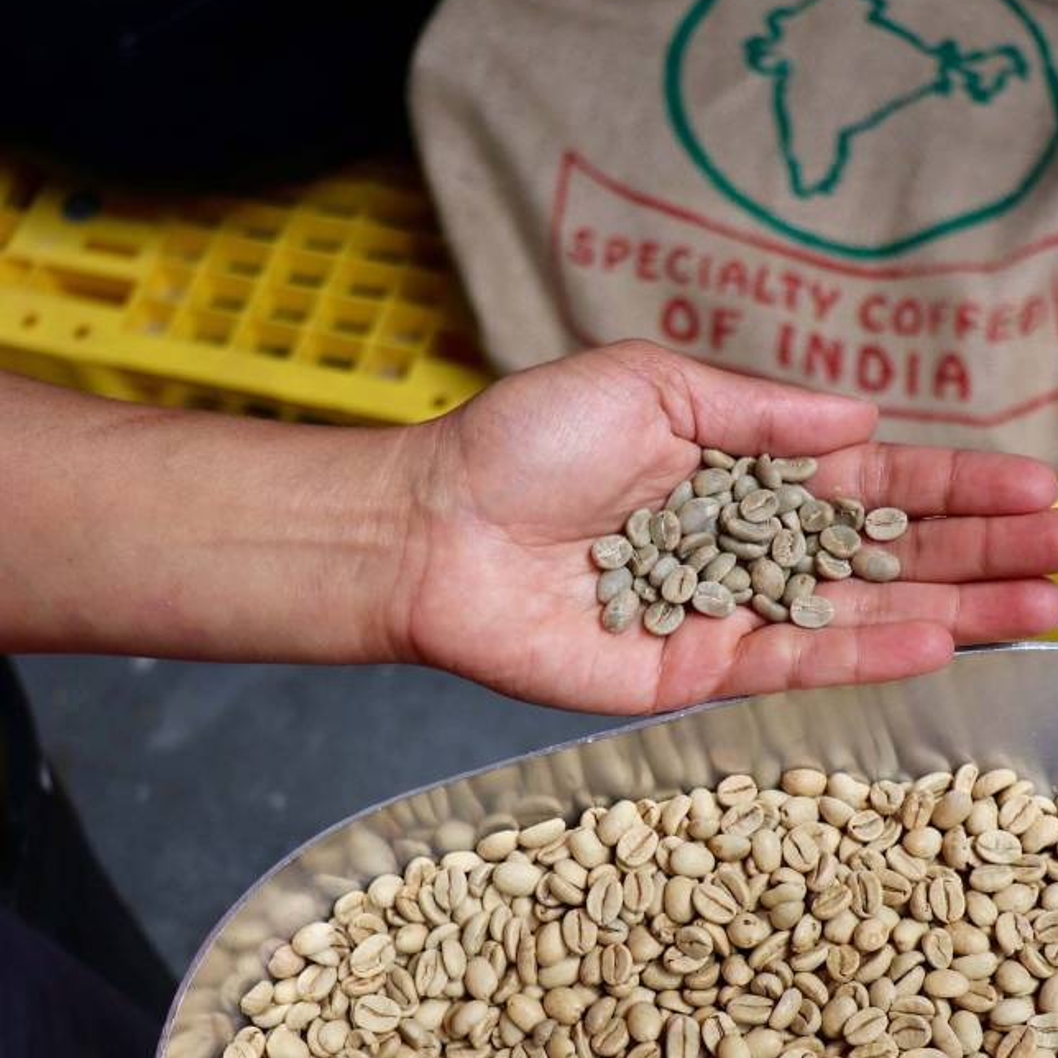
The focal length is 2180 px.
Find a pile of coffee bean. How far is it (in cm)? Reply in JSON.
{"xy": [741, 547], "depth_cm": 57.7}
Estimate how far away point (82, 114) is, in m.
0.721
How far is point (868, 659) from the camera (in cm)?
55.5
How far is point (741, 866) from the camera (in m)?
0.574
